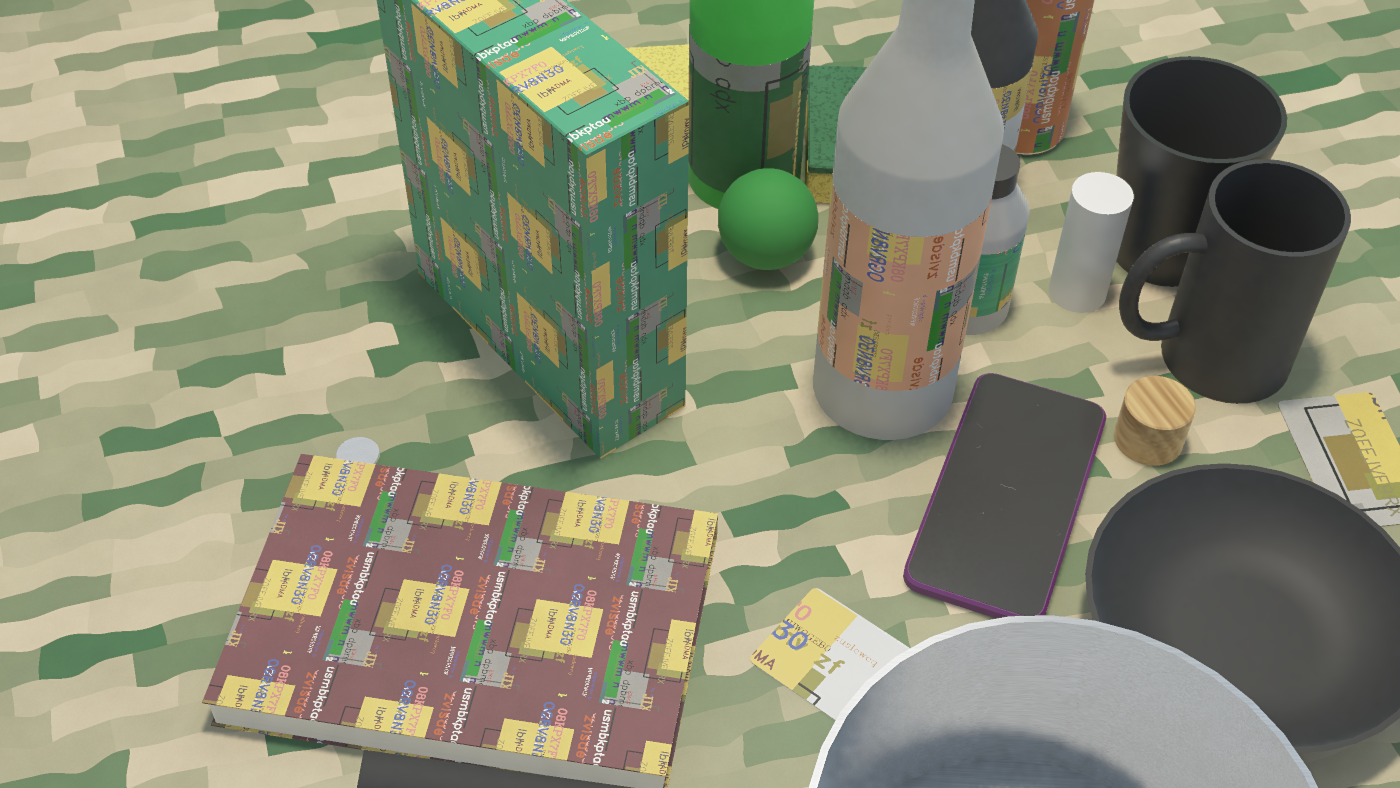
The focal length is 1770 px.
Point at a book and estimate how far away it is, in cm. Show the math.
Pixel: (470, 623)
Opposite edges: (247, 589), (693, 653)
Apparent size = √((693 - 247)² + (653 - 589)²) = 451 px
True size ≈ 21.4 cm
Depth = focal length · true size / apparent size = 1770 · 21.4 / 451 = 84.0 cm
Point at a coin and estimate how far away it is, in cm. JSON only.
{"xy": [359, 450], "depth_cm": 91.7}
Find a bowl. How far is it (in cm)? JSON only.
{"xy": [1261, 593], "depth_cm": 86.5}
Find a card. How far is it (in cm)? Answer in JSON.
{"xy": [1349, 450], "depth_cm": 92.8}
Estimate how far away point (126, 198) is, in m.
1.04
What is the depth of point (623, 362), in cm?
87.5
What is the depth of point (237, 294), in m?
0.99
